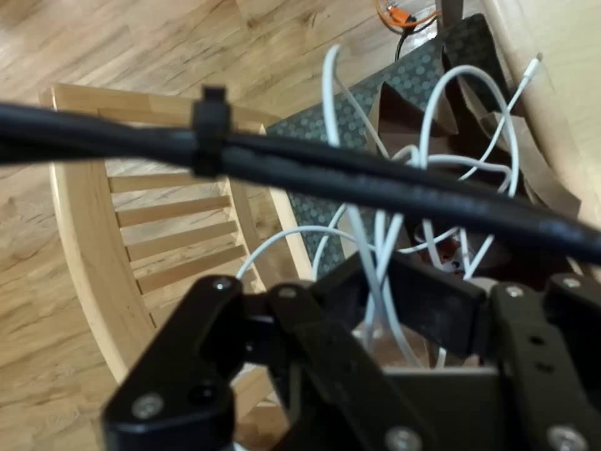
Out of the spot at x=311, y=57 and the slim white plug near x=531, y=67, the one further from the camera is the spot at x=311, y=57.
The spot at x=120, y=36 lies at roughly 1.53 m from the camera.
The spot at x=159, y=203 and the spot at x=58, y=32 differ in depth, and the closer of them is the spot at x=159, y=203.
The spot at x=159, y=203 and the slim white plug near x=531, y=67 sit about 0.50 m from each other.
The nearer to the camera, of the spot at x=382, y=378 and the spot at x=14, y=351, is the spot at x=382, y=378.
